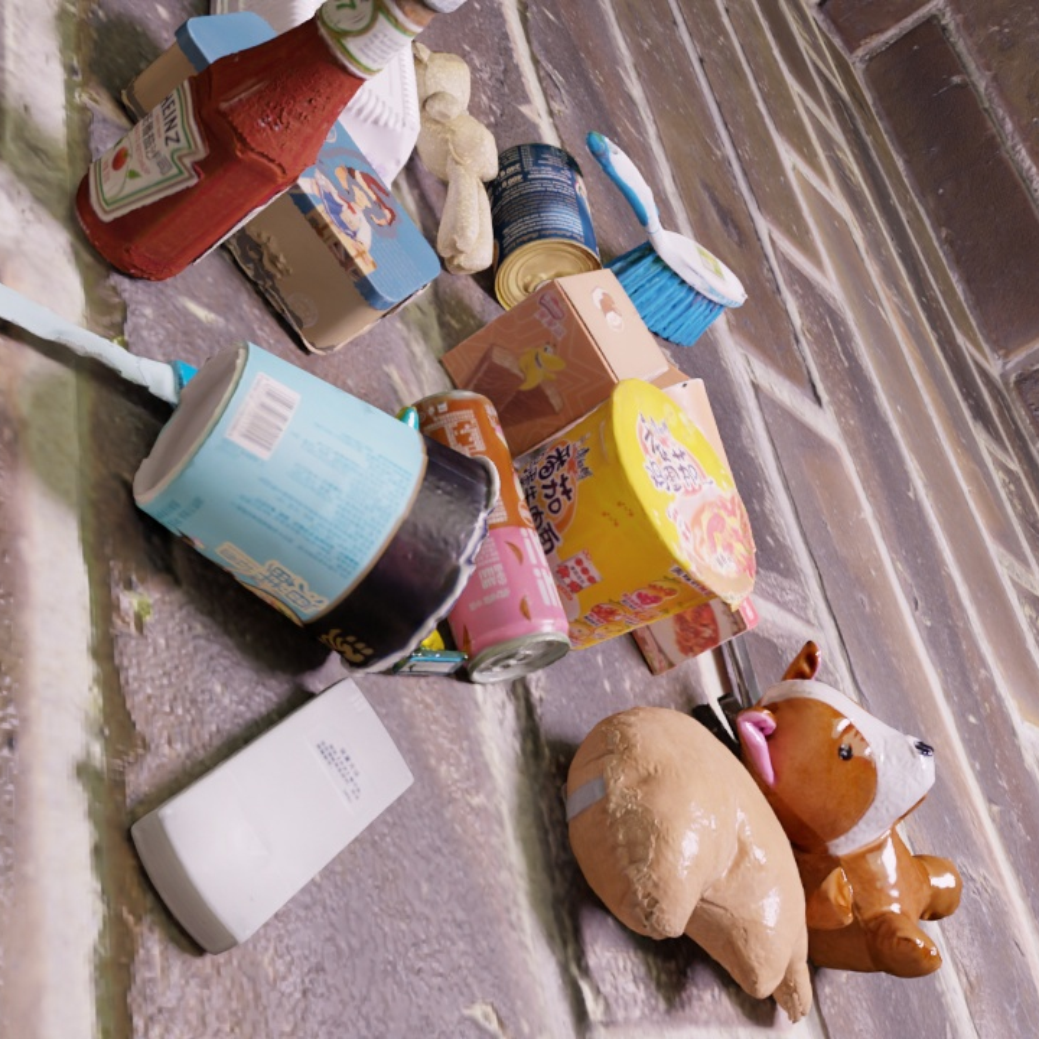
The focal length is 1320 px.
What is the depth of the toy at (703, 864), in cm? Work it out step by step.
Opposite edges: (571, 759), (813, 1000)
Real span across the view ≈ 18.4 cm
Span in pixels = √((813 − 571)² + (1000 − 759)²) = 342 px
Distance = focal length × real span / span in pixels = 1320 × 18.4 / 342 = 71.0 cm
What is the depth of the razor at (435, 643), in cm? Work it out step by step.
Opposite edges: (413, 405), (406, 675)
Real span across the view ≈ 13.1 cm
Span in pixels = √((413 − 406)² + (675 − 405)²) = 270 px
Distance = focal length × real span / span in pixels = 1320 × 13.1 / 270 = 64.0 cm
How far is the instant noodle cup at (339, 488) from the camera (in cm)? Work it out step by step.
Opposite edges: (164, 426), (464, 590)
Real span across the view ≈ 14.3 cm
Span in pixels = √((464 − 164)² + (590 − 426)²) = 342 px
Distance = focal length × real span / span in pixels = 1320 × 14.3 / 342 = 55.2 cm
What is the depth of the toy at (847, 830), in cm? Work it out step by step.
Opposite edges: (808, 641), (921, 977)
Real span across the view ≈ 21.7 cm
Span in pixels = √((921 − 808)² + (977 − 641)²) = 354 px
Distance = focal length × real span / span in pixels = 1320 × 21.7 / 354 = 80.9 cm
